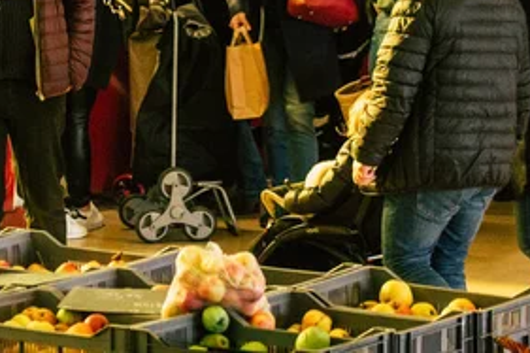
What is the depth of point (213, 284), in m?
7.402
